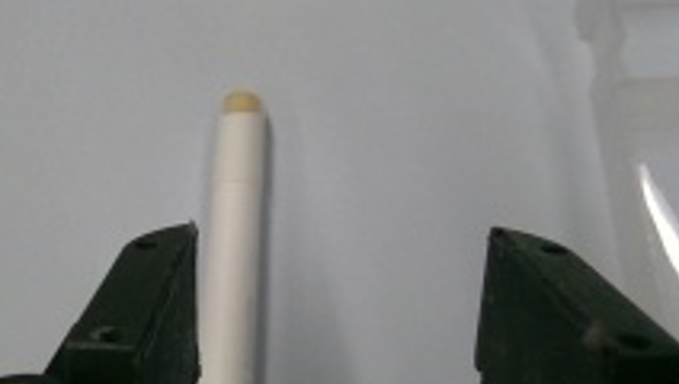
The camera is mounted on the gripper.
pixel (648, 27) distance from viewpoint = 20.4 centimeters
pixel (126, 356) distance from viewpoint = 6.7 centimeters
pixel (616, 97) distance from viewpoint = 18.5 centimeters
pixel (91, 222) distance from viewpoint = 18.2 centimeters
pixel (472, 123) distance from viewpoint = 19.2 centimeters
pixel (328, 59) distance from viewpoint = 20.4 centimeters
